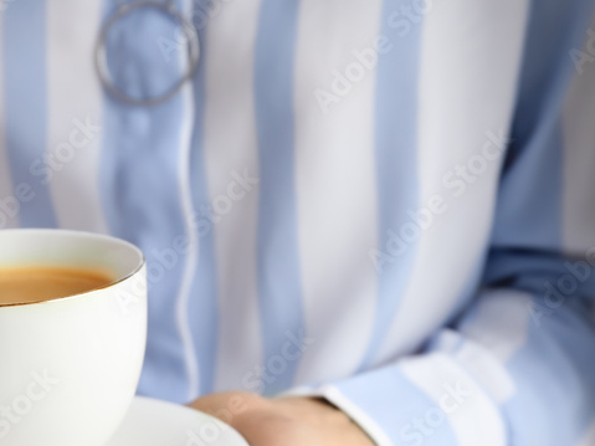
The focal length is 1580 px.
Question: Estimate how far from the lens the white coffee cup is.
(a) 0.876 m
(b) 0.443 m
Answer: (b) 0.443 m

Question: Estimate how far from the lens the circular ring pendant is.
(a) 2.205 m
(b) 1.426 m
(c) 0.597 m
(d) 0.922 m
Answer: (c) 0.597 m

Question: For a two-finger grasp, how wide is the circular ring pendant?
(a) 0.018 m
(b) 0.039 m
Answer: (b) 0.039 m

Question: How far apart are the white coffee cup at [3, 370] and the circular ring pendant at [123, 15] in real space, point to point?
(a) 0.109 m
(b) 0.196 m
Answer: (b) 0.196 m

